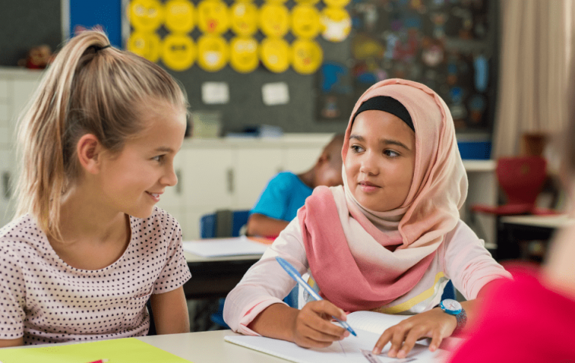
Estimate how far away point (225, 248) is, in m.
1.930
